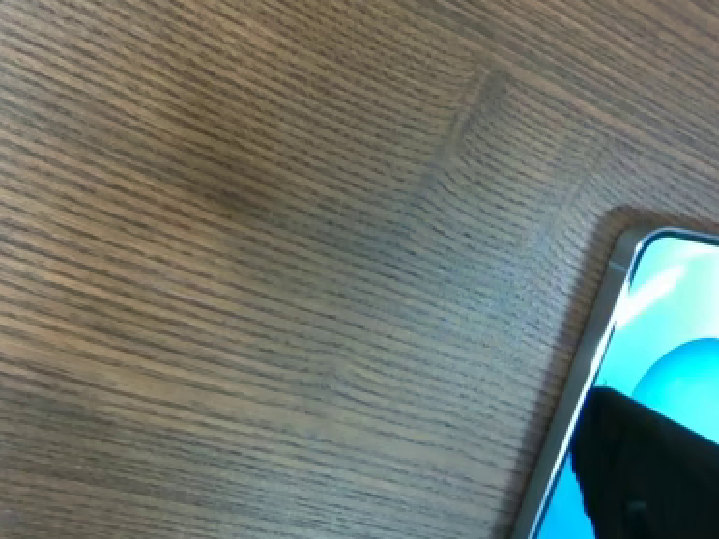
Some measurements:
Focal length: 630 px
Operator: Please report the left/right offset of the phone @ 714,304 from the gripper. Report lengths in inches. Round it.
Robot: Estimate: 4 inches right.
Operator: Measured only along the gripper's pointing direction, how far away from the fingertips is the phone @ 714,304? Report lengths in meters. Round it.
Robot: Around 0.06 meters forward.
